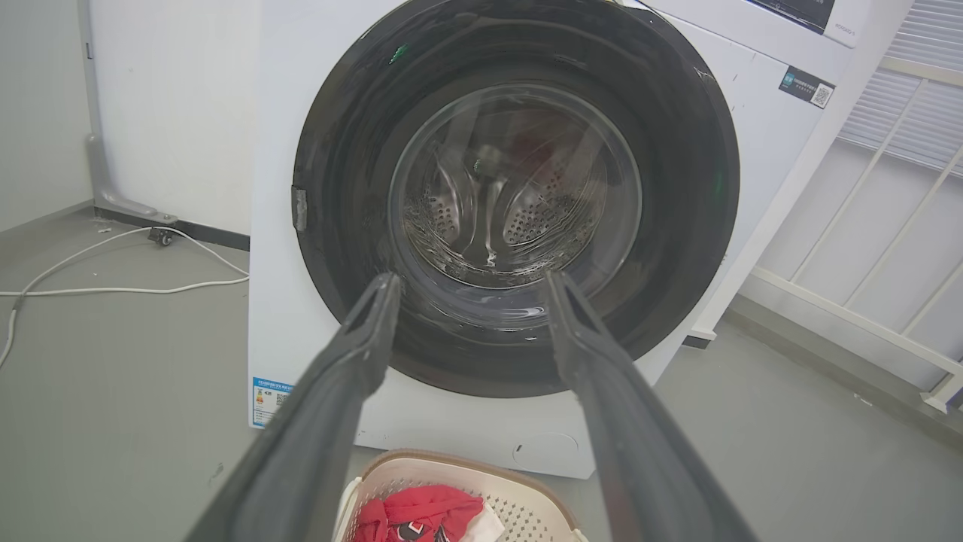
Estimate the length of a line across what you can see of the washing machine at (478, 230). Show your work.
True size ~ 60.8 cm
Opposite edges: (252, 220), (744, 242)
Size in the image = sqrt((744 - 252)**2 + (242 - 220)**2) = 492 px
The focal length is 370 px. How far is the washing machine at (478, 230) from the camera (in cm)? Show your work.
Distance = focal length * true size / size in the image = 370 * 60.8 / 492 = 45.7 cm
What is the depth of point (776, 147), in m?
0.416
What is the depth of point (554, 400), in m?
0.582
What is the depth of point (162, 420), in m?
0.595
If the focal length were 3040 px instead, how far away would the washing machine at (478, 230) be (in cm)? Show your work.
Distance = focal length * true size / size in the image = 3040 * 60.8 / 492 = 375.7 cm
